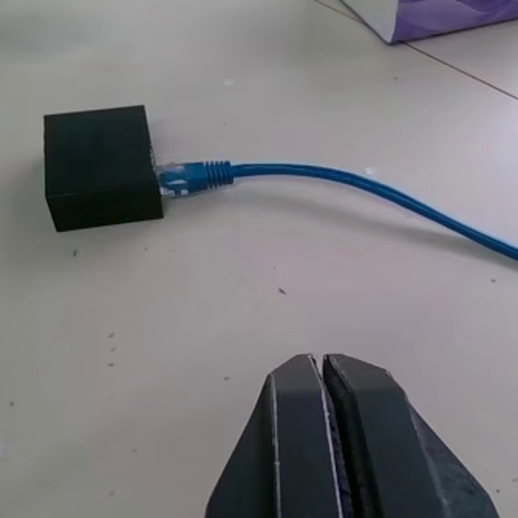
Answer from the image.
Edge to edge, the box spans 4.1 centimetres.
From the plug to the box it is 3.4 centimetres.
